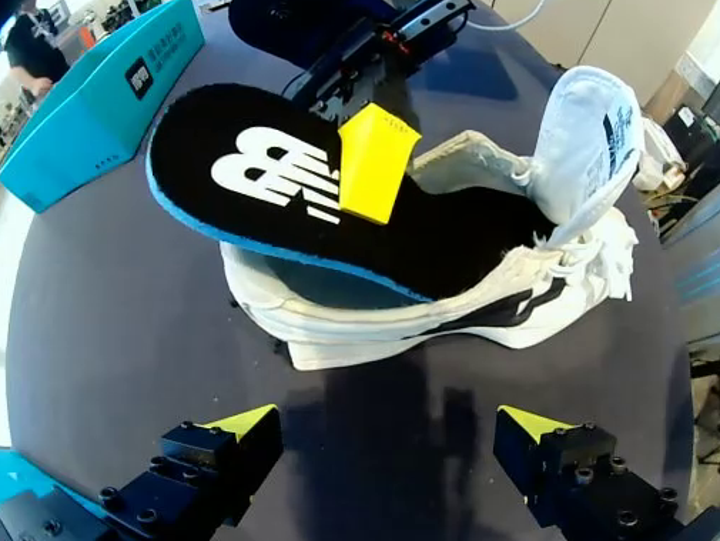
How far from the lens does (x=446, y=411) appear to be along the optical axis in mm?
180

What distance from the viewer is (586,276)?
0.147 meters

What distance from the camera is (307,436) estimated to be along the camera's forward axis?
0.585 ft

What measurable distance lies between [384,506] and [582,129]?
242mm

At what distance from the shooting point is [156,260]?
236mm

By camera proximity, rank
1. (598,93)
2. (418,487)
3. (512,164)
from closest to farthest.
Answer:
(598,93) < (512,164) < (418,487)

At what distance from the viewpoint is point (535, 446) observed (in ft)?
0.213

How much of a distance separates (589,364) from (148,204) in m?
0.447

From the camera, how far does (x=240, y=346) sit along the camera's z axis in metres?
0.204

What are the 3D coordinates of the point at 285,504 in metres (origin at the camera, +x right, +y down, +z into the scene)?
(-0.057, 0.159, 0.158)

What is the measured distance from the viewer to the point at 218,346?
0.204m

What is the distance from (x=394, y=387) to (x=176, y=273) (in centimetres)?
20.3

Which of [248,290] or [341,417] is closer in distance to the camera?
[248,290]

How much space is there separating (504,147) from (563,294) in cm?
18.7

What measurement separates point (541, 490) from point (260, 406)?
0.595 feet

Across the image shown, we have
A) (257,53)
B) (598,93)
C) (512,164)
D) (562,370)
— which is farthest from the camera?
(257,53)

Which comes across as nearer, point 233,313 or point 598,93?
point 598,93

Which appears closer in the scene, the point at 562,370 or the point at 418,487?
the point at 418,487

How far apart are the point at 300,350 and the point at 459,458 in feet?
0.426

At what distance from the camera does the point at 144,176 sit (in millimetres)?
281

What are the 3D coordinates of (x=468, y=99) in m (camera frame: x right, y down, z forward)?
(0.123, -0.209, 0.304)

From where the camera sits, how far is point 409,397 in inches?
7.31

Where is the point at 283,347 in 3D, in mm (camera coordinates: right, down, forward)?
(-55, 53, 202)
